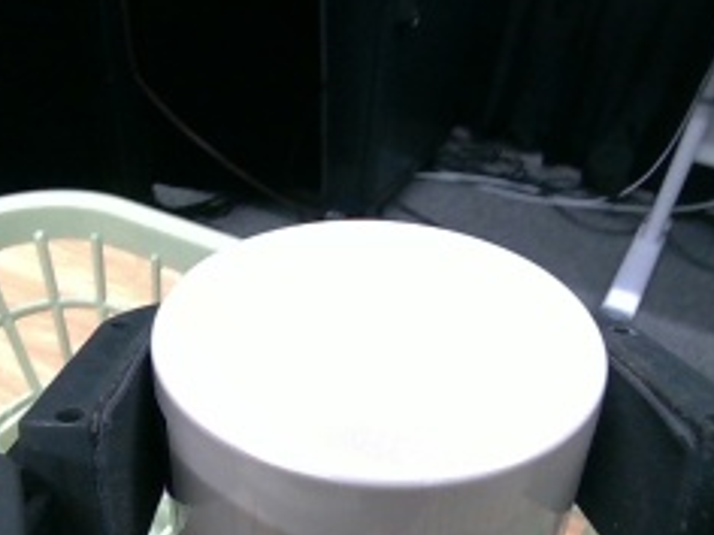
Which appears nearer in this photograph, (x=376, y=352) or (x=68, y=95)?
(x=376, y=352)

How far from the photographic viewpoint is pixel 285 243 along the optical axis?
0.349 feet

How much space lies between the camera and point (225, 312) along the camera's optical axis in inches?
3.37

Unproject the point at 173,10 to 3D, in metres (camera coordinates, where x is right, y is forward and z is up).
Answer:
(-0.402, 1.436, 0.560)

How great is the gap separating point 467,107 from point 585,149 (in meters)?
0.378

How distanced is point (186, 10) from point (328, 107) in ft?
1.229

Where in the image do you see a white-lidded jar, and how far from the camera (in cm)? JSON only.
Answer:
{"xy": [376, 397], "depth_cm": 7.3}

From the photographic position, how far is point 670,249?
1792 millimetres

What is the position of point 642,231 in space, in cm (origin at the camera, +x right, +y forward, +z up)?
(70.7, 170.3, 8.8)

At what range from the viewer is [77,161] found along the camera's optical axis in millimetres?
1343

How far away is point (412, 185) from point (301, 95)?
2.019 feet

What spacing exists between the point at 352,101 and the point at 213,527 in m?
1.482

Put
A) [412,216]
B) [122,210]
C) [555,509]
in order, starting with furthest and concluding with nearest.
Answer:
[412,216]
[122,210]
[555,509]

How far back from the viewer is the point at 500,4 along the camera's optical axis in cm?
188.2

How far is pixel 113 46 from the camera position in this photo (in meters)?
1.265

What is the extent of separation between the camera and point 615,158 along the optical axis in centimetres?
187.9

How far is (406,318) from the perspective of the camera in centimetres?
8.6
